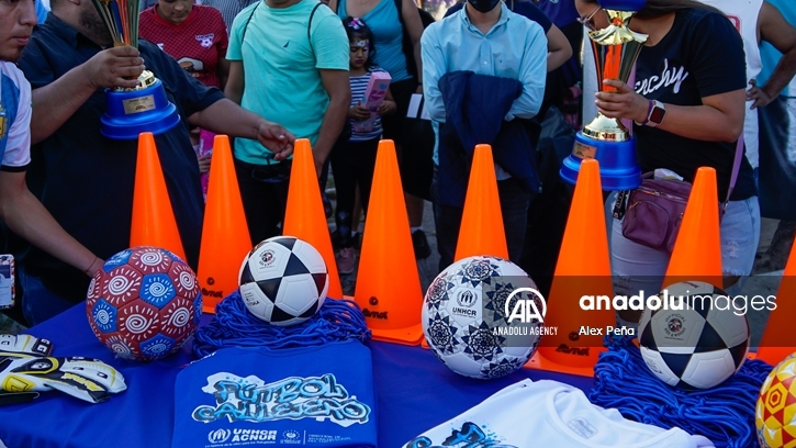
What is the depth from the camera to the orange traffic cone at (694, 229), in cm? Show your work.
Edge pixels: (701, 167), (699, 280)
True span parallel to the image plane: about 33.7 cm
Apparent span = sqrt((701 - 699)^2 + (280 - 167)^2) = 113 px
Focal length: about 730 px
Distance = focal length * true span / apparent span = 730 * 33.7 / 113 = 217.7 cm
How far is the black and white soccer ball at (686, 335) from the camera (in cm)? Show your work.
Edge pixels: (637, 335), (749, 335)
True span parallel to the image plane: about 27.4 cm
Apparent span = 749 - 637 = 112 px
Distance = focal length * true span / apparent span = 730 * 27.4 / 112 = 178.6 cm
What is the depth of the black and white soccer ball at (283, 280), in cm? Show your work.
Edge pixels: (238, 280), (328, 281)
True span parallel to the image plane: about 26.9 cm
Apparent span = sqrt((328 - 238)^2 + (281 - 280)^2) = 90 px
Distance = focal length * true span / apparent span = 730 * 26.9 / 90 = 218.2 cm
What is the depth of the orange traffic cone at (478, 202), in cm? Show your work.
Edge pixels: (477, 145), (482, 255)
True span parallel to the image plane: about 37.0 cm
Apparent span = sqrt((482 - 477)^2 + (255 - 145)^2) = 110 px
Distance = focal length * true span / apparent span = 730 * 37.0 / 110 = 245.5 cm
